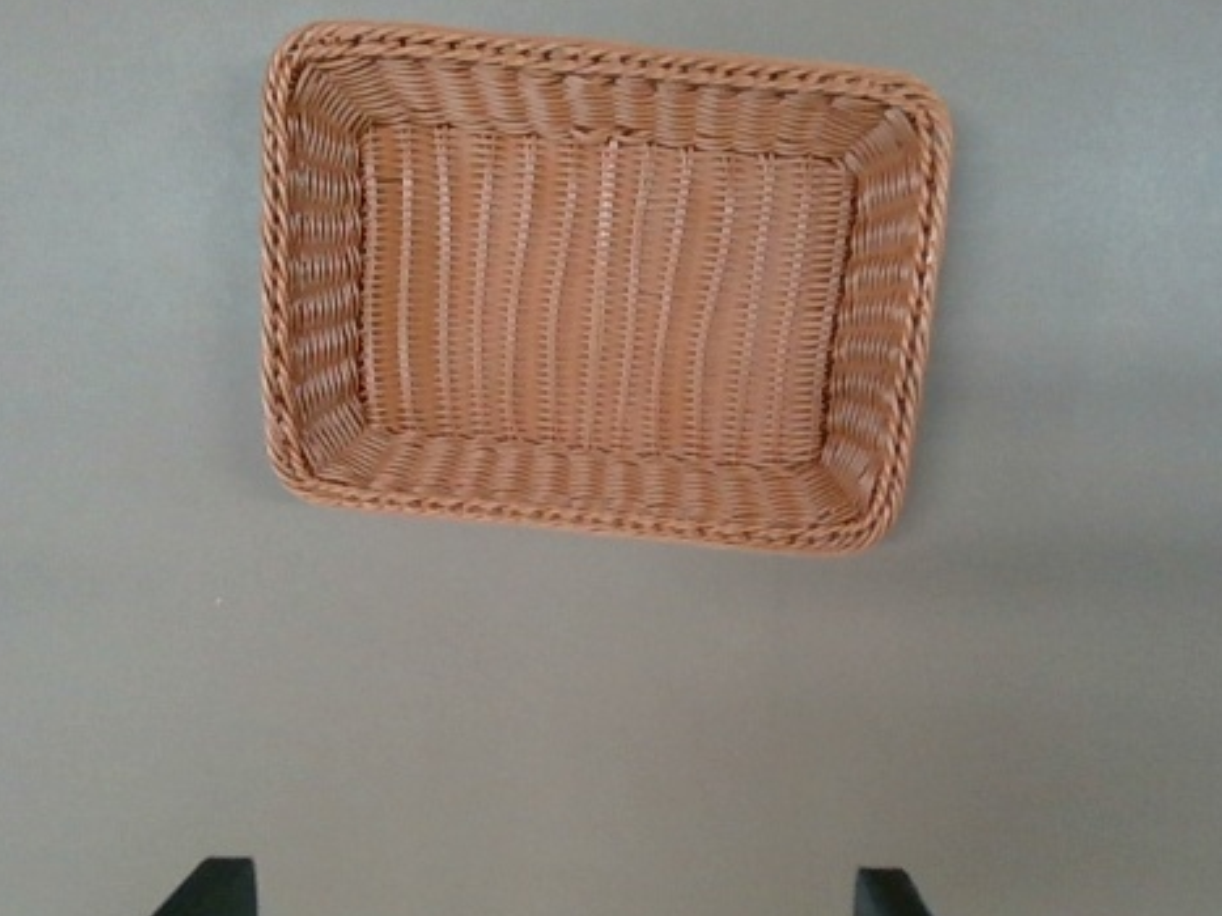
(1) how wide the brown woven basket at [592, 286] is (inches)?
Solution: Maybe 10 in.
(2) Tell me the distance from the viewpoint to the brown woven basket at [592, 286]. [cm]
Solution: Close to 58 cm.
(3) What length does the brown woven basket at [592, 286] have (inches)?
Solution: Roughly 14 in at its longest.
